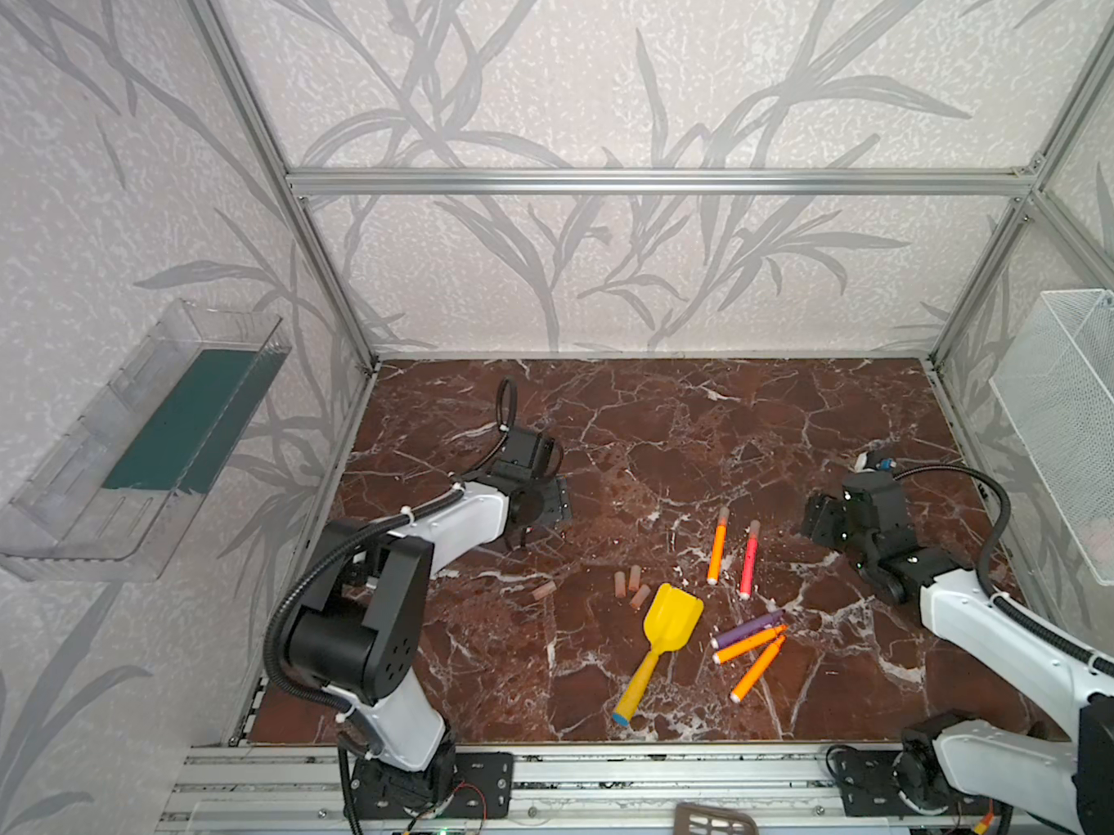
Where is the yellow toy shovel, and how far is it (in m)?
(672, 619), 0.882 m
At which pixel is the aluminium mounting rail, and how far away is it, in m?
(550, 783), 0.768 m
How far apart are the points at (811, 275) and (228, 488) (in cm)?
103.2
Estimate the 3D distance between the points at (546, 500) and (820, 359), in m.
0.675
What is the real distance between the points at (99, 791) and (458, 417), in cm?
68.0
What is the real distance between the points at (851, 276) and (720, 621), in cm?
68.3
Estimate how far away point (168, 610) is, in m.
0.751
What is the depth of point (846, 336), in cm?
126.4
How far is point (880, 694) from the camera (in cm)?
82.9
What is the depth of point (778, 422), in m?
1.137
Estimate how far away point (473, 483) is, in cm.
68.6
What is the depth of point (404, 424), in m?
1.133
